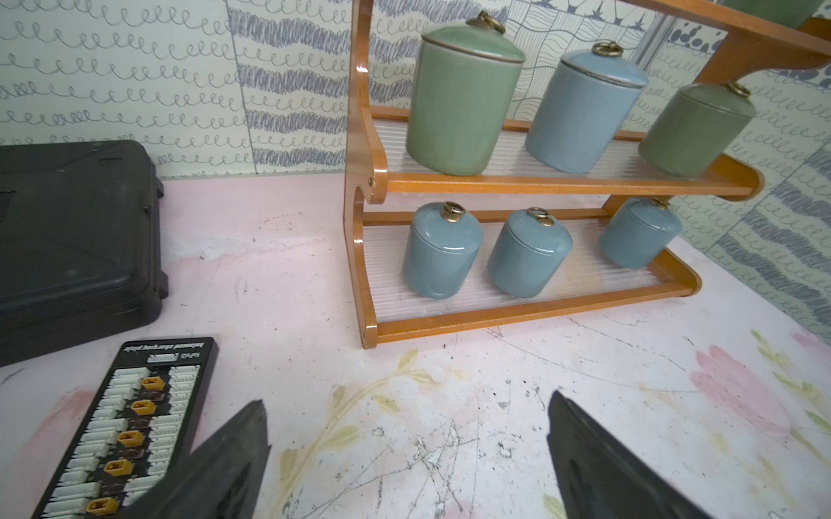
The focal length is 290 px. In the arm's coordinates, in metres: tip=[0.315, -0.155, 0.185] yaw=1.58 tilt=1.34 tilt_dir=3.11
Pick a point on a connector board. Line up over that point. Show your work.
Connector board: at (122, 427)
Where the gripper would land: below the picture
Error right in the picture: about -0.180 m
Error up in the picture: about 0.041 m
Picture right, in the arm's axes = (cos(yaw), sin(yaw)) = (cos(1.58), sin(1.58)) = (-0.009, 1.000)
Picture up, in the arm's axes = (-sin(yaw), cos(yaw)) = (-1.000, -0.009)
Move = error right * picture right + error up * picture up = -0.180 * (-0.009, 1.000) + 0.041 * (-1.000, -0.009) = (-0.039, -0.180) m
Goal = tip + move = (0.315, -0.155) + (-0.039, -0.180) = (0.276, -0.335) m
Length of the move = sqrt((-0.039)^2 + (-0.180)^2) = 0.184 m
Lined up before the move (within 0.02 m)? 0.184 >= 0.02, so no
